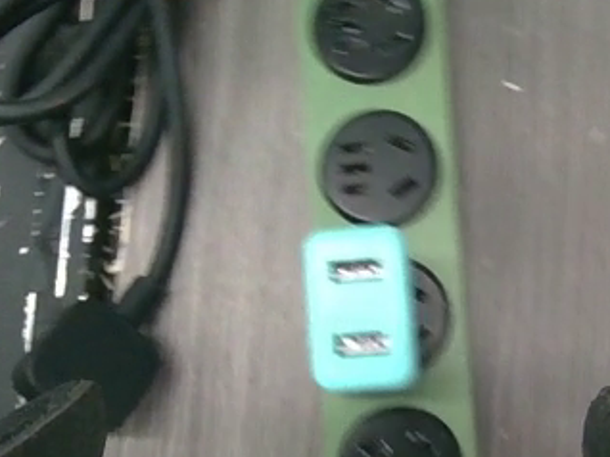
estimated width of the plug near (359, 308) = 26 millimetres.
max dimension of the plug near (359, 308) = 40 millimetres.
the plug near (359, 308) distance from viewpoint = 200 millimetres.
